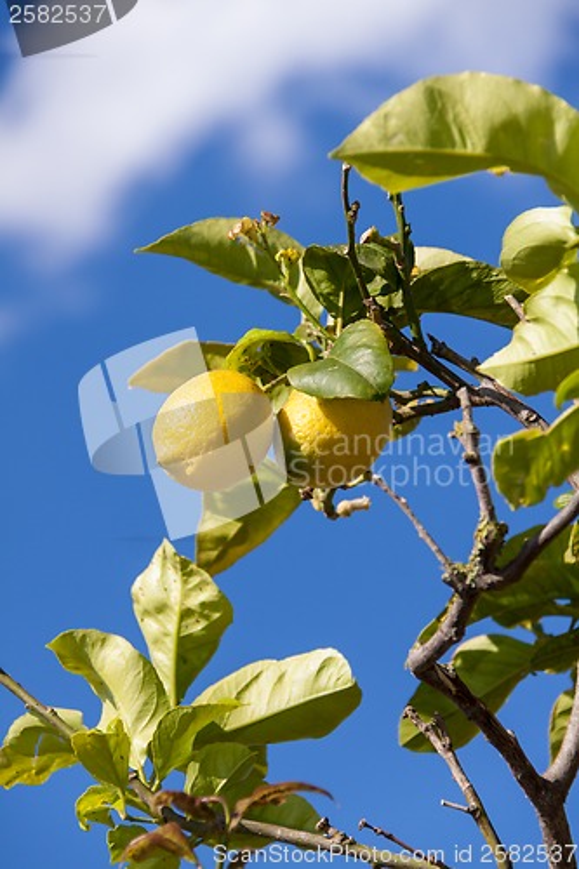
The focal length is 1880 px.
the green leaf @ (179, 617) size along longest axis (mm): 87
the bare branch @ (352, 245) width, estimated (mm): 5
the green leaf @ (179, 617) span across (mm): 52
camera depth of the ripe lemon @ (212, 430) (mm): 1011
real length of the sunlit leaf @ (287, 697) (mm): 88
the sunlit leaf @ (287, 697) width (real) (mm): 42
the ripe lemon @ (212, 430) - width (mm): 60
